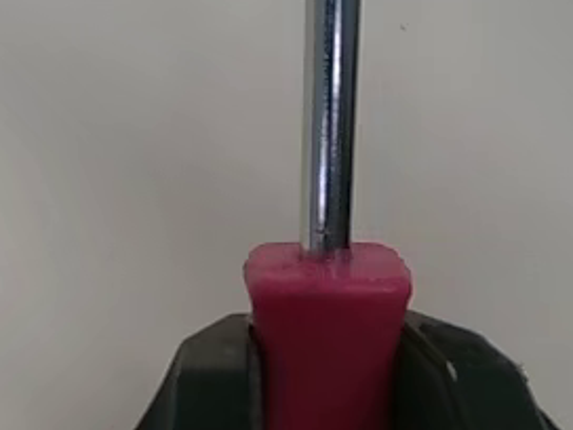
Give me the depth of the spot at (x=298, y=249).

0.096 m

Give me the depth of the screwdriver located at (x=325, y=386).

0.088 m

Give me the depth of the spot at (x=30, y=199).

0.152 m

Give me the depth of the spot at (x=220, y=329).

0.087 m

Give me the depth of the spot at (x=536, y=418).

0.070 m

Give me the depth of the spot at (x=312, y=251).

0.094 m

